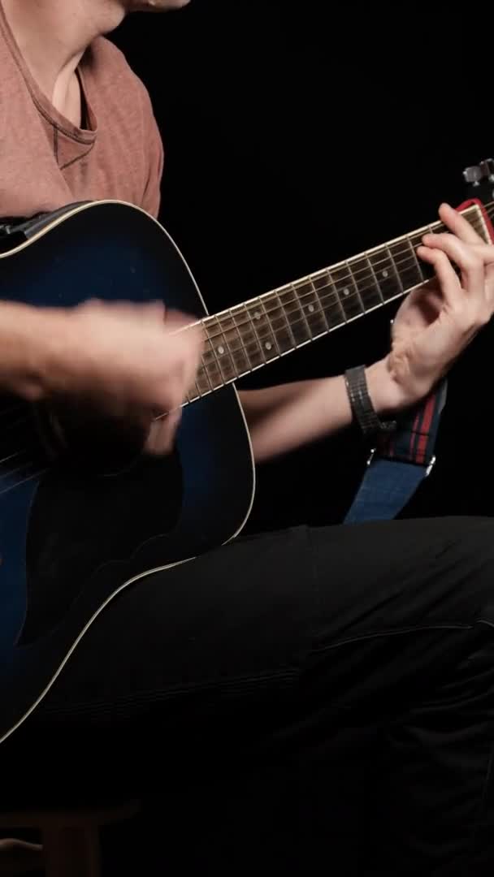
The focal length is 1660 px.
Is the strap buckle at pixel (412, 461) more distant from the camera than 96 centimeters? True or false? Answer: true
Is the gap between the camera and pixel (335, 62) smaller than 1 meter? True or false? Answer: false
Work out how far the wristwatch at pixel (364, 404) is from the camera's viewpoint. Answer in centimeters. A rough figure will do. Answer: approx. 144 centimeters
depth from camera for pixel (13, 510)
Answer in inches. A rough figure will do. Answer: approx. 46 inches
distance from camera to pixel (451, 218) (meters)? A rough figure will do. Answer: approx. 1.41 meters
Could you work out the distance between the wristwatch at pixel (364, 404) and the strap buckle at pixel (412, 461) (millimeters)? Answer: approx. 65 millimeters
